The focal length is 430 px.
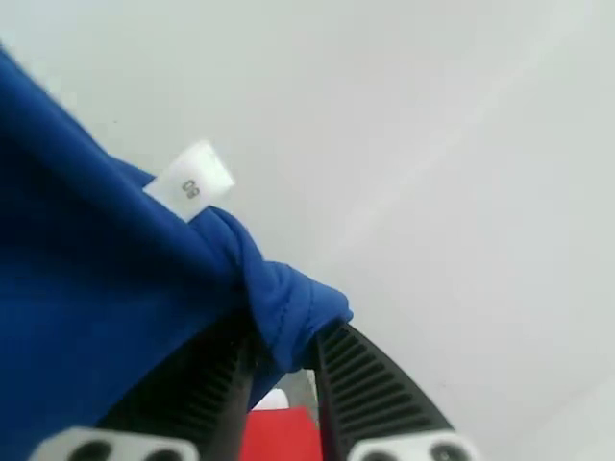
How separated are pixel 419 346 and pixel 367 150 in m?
0.334

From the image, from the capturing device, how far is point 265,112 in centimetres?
64.8

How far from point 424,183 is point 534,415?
0.387 m

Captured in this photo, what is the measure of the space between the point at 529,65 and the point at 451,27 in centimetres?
13.5

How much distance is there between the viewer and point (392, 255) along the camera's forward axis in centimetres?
74.5

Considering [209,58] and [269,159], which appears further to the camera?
[269,159]

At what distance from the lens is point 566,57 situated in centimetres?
61.9

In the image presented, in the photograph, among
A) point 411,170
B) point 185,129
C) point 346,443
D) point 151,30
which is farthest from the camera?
point 411,170

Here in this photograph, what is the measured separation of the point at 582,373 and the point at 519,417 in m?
0.113

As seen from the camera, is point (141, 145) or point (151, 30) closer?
point (151, 30)

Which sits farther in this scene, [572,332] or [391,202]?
[391,202]

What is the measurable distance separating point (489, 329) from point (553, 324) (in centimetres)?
8.7

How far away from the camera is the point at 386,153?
708 mm

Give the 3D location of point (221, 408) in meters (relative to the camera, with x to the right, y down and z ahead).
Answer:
(-0.019, 0.036, 0.088)

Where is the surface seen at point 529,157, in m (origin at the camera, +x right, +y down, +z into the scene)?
(0.313, -0.108, 0.643)

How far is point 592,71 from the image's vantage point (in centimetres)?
60.6

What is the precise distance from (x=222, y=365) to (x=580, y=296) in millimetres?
650

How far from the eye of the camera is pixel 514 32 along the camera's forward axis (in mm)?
624

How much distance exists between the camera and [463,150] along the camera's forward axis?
686mm

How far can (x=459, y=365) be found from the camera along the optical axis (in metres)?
0.690

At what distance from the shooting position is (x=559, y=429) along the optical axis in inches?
24.64

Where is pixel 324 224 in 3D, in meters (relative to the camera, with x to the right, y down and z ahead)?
(0.011, -0.012, 0.771)

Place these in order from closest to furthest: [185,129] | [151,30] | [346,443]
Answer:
[346,443] → [151,30] → [185,129]
